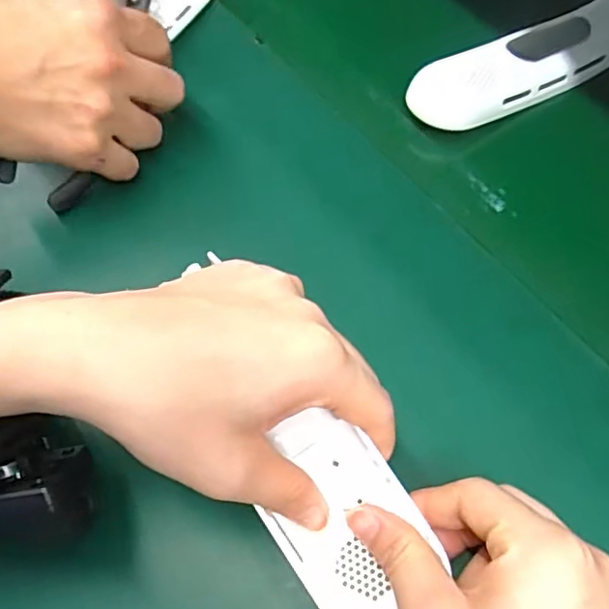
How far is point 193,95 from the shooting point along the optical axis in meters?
0.397

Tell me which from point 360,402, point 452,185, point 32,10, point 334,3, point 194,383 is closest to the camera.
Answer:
point 194,383

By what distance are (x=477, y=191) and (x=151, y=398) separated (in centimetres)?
24.4

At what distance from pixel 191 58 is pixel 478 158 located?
0.200 meters

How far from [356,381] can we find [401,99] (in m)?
0.245

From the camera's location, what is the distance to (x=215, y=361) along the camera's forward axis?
0.192 meters

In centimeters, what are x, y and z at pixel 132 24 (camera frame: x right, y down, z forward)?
(-8.9, -14.4, 32.0)

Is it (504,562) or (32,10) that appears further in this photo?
(32,10)

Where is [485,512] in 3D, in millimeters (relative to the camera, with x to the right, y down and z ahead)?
(64, 73, 207)

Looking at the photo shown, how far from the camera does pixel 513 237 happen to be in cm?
34.1

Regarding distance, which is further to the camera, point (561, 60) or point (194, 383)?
point (561, 60)

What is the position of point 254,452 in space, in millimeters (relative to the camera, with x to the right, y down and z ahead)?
(-17, 52, 205)

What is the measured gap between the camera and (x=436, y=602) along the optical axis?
0.197 metres

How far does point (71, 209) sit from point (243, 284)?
182 mm

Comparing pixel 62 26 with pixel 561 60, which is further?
pixel 561 60

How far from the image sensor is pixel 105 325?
194 mm

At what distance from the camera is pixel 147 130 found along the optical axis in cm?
34.6

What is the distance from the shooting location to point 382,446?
231 millimetres

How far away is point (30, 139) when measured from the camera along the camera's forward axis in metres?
0.303

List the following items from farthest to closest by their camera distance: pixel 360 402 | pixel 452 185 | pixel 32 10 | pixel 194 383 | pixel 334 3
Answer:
pixel 334 3 → pixel 452 185 → pixel 32 10 → pixel 360 402 → pixel 194 383

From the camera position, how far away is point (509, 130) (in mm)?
392

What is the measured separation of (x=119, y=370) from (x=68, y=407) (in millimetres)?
22

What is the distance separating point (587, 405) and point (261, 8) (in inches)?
14.18
